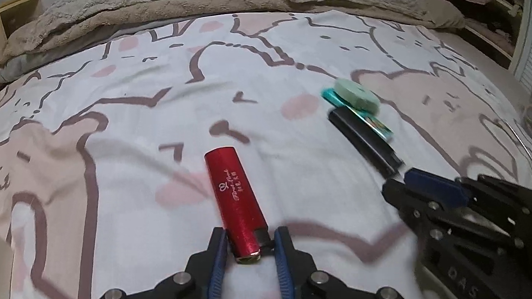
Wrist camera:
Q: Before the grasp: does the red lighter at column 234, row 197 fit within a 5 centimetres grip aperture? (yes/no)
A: Yes
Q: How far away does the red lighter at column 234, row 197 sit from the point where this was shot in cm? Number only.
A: 12.8
